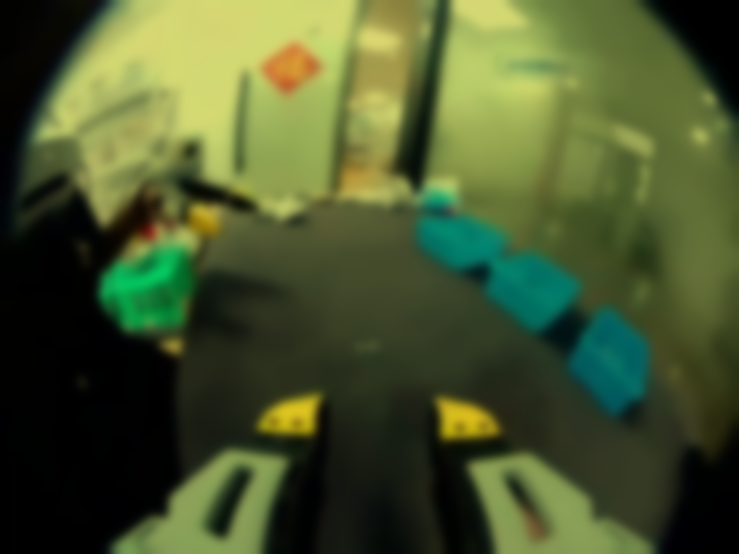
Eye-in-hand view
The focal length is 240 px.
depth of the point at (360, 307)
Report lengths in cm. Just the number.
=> 29.2
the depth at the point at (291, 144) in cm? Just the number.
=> 140.5
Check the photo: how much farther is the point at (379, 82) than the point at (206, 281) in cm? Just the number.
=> 100.3
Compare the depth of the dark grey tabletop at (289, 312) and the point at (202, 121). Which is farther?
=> point at (202, 121)
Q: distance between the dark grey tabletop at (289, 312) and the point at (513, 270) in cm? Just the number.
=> 34.7
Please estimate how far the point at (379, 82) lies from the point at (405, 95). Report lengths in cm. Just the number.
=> 88.4
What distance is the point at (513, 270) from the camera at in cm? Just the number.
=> 36.8
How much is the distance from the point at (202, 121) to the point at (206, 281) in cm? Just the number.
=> 165.2
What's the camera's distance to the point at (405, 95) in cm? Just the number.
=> 74.6
